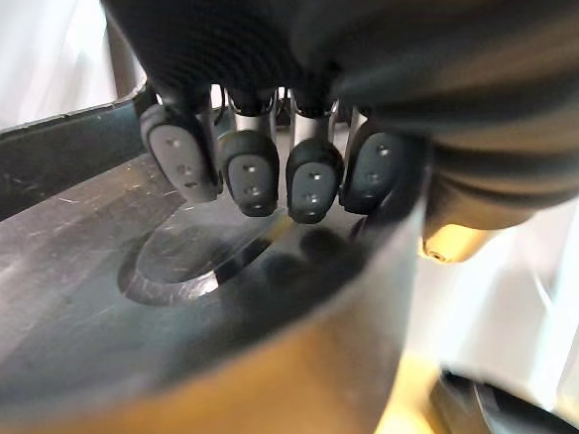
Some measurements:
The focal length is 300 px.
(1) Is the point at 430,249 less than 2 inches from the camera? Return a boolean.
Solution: False
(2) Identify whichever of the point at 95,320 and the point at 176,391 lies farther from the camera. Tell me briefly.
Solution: I'd go with the point at 95,320.
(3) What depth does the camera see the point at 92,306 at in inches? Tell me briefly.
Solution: About 4.0 inches.
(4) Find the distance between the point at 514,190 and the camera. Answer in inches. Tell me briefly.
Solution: I'd estimate 2.7 inches.
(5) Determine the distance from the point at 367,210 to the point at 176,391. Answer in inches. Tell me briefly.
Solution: roughly 3.1 inches
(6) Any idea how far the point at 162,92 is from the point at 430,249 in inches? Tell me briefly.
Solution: approx 3.9 inches
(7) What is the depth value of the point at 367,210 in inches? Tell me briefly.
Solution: It's 4.3 inches away.
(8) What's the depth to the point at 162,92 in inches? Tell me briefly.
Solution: That's 3.2 inches.
